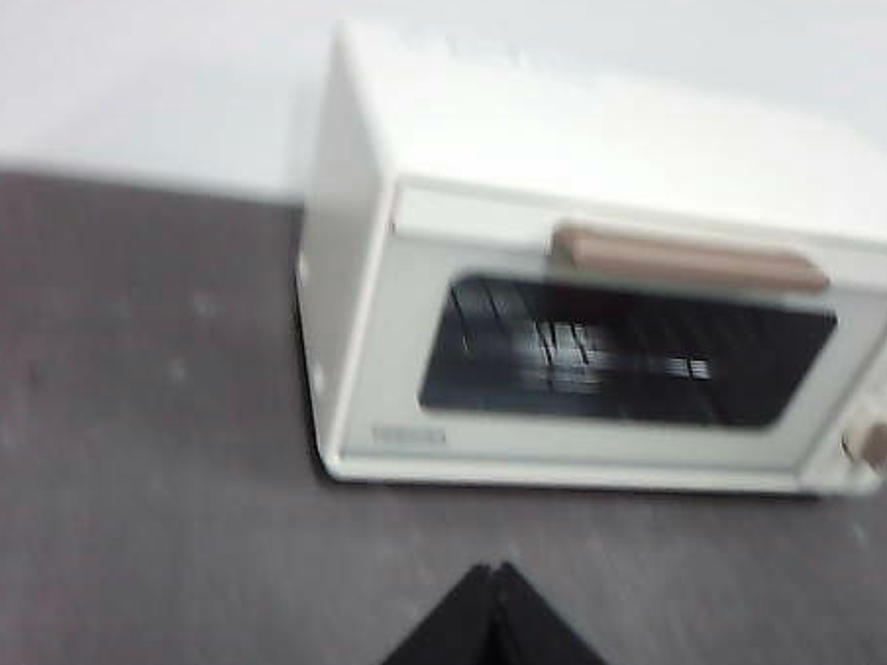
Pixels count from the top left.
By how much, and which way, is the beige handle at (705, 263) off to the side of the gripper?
9.8 cm to the right or so.

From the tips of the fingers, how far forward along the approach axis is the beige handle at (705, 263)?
30.5 cm forward.

